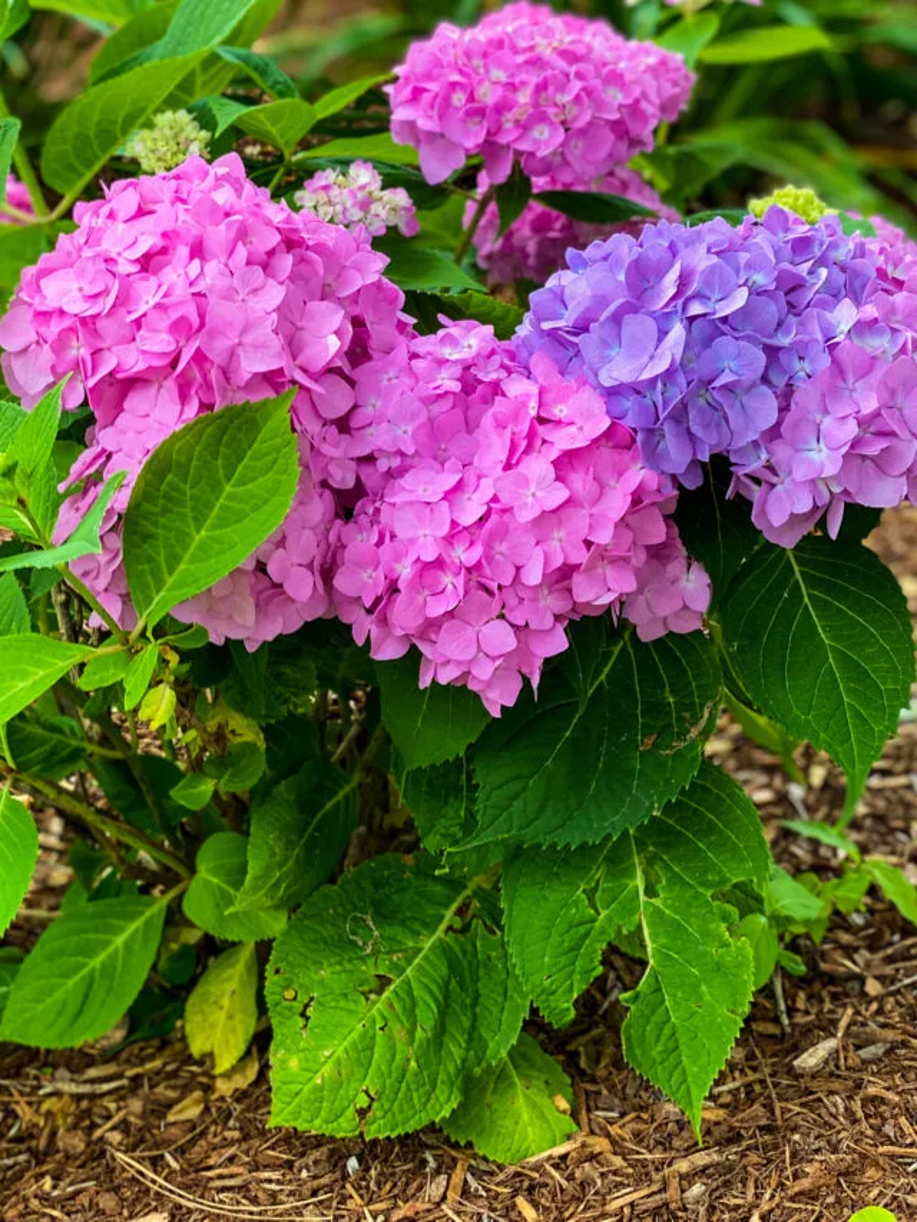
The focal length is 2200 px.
what depth is the plant stem at <101, 821> at
Measure in cm. -> 100.2
How wide is the large green leaf at <384, 1003> where the fingers would close on it in cm? -> 10.9
Please tell me the depth of the large green leaf at <384, 1003> as seen from the camera. Measure in cm. -> 96.4
will need to grip the plant stem at <101, 821>, how wide is it
Measure in cm. -> 0.8
Estimate how far from the lens the dark green leaf at <208, 503> is. Measure in cm. -> 81.5
What's the as-the-crow-flies distance from the plant stem at <101, 821> to the dark green leaf at <208, 503> in cm? -> 24.1
